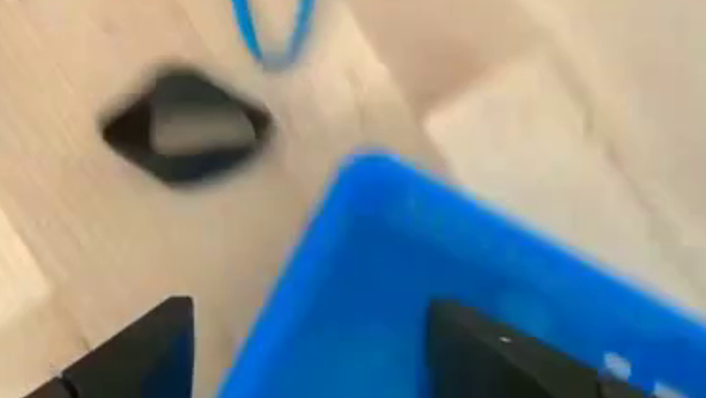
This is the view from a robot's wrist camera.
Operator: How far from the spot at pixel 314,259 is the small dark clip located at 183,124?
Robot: Approximately 7.9 centimetres
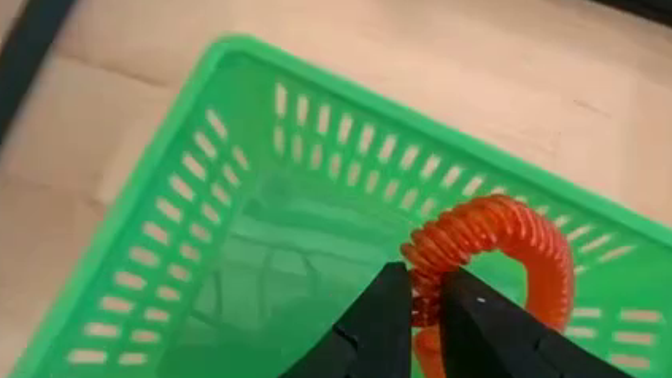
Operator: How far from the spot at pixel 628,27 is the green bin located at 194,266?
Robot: Approximately 20.9 centimetres
